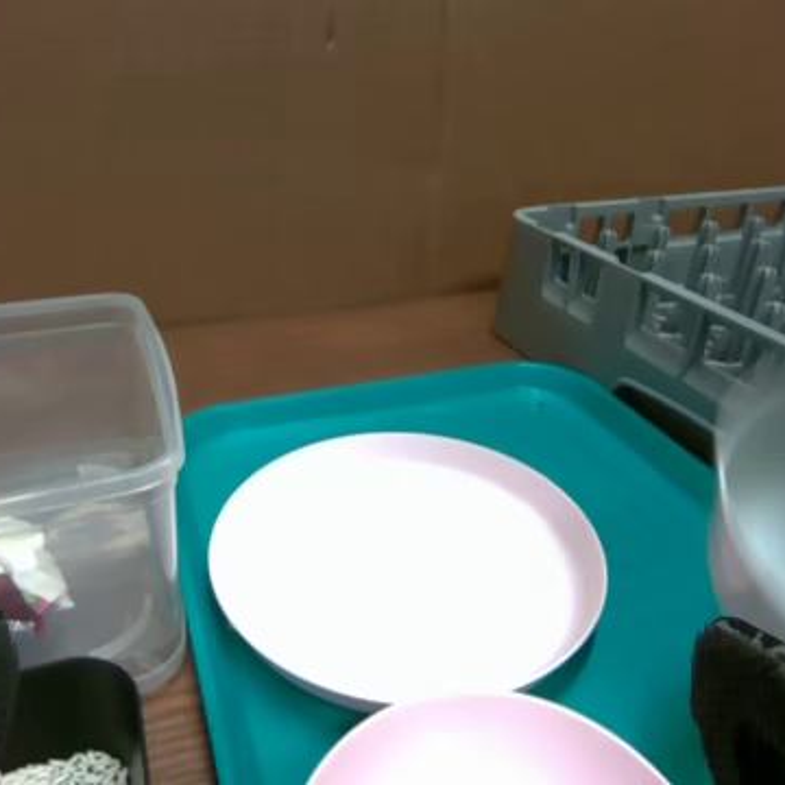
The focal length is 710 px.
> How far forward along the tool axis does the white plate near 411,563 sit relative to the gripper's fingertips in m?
0.210
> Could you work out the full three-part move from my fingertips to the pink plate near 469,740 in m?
0.038 to the right, then 0.134 down, then 0.089 forward
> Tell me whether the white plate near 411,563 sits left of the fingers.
No.
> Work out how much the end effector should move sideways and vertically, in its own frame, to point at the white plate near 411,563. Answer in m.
0.027 to the right, then 0.159 down
